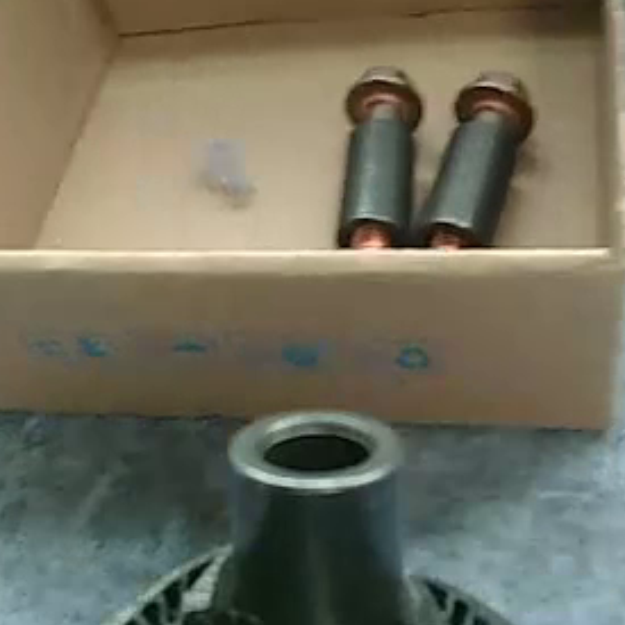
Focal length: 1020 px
Edge to edge, the black cylindrical metal sleeve at pixel 473,182 spans 16 mm.
The camera sees the black cylindrical metal sleeve at pixel 473,182 at a depth of 236 mm.
